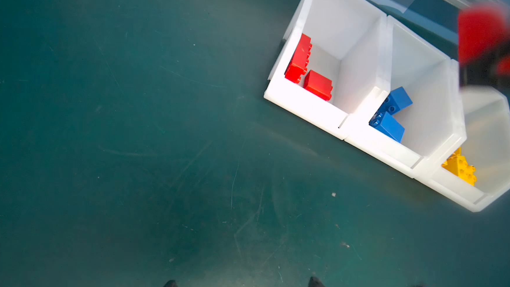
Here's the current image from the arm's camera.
(1) If I slice the image with a vertical cut through the gripper, which piece, right or left, would not contain the blue lego located at (383, 121)?
Solution: left
(2) If the blue lego located at (383, 121) were pushed to the left in the image, would it end up nearer the photo's centre?
Solution: yes
